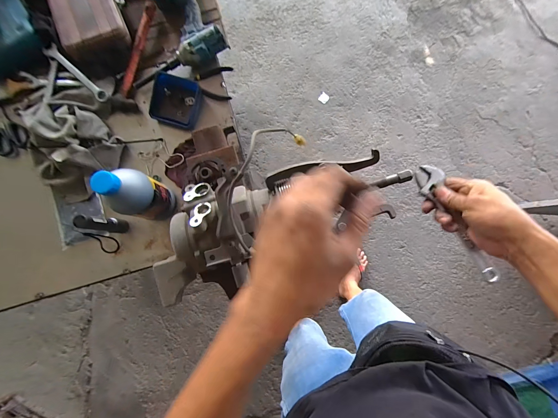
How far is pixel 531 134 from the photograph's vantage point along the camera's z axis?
1.37 metres

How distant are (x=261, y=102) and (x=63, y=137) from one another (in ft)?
3.34

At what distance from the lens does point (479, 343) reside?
1234mm

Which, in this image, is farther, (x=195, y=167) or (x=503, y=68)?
(x=503, y=68)

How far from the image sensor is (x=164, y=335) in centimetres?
135.2

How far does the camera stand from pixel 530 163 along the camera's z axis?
4.435 ft

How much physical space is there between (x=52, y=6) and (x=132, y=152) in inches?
14.64

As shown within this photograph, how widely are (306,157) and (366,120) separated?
1.248ft

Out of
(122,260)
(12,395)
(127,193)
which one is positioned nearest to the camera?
(127,193)

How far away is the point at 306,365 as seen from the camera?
1.851ft

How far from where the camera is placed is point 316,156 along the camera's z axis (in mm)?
1420

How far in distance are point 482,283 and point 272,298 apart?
4.942 ft

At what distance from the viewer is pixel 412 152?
4.578 feet

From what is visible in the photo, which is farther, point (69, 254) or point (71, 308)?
point (71, 308)

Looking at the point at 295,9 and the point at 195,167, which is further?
the point at 295,9

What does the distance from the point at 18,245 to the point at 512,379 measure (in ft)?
6.51

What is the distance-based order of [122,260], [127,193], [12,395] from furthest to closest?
[12,395]
[122,260]
[127,193]

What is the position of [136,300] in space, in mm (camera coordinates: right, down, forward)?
(-728, 468, 1345)

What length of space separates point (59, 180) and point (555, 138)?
2.09m

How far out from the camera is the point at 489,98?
1380mm

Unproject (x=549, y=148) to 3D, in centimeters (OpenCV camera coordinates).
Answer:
(138.9, -30.8, 135.2)

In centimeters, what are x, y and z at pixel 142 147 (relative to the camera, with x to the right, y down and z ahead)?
(-33.7, -15.2, 65.1)

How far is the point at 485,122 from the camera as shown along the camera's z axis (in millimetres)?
1381
